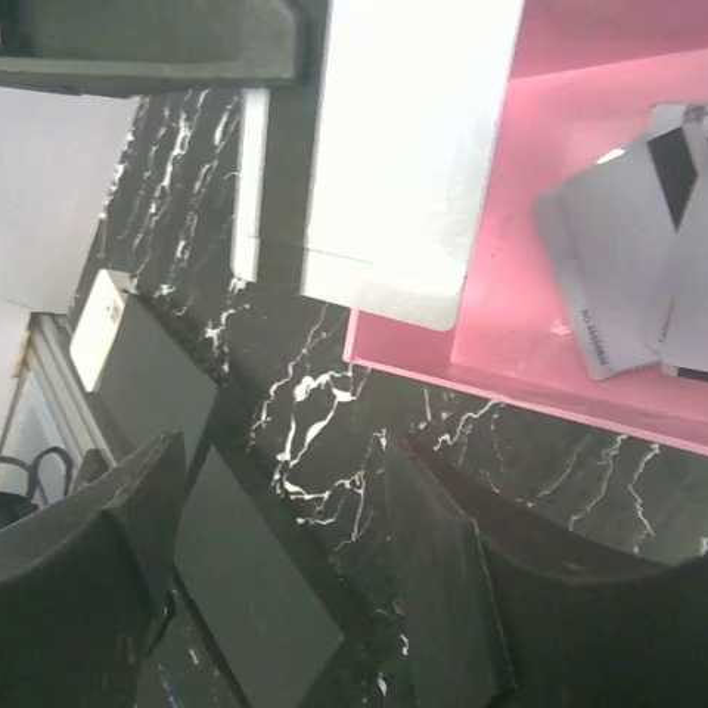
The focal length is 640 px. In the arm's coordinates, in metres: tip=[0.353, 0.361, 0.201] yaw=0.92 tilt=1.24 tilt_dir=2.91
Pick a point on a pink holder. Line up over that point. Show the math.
Pink holder: pixel (614, 55)
Going straight down, the gripper lands at: (614, 451)
Error right in the picture ≈ 0.024 m
Error up in the picture ≈ 0.164 m
Picture right, in the arm's axes = (cos(yaw), sin(yaw)) = (cos(0.92), sin(0.92)) = (0.606, 0.796)
Picture up, in the arm's axes = (-sin(yaw), cos(yaw)) = (-0.796, 0.606)
Move = error right * picture right + error up * picture up = 0.024 * (0.606, 0.796) + 0.164 * (-0.796, 0.606) = (-0.116, 0.118) m
Goal = tip + move = (0.353, 0.361) + (-0.116, 0.118) = (0.237, 0.479) m
Distance to move = sqrt((-0.116)^2 + 0.118^2) = 0.165 m
Already lined up (within 0.02 m)? 0.165 >= 0.02, so no
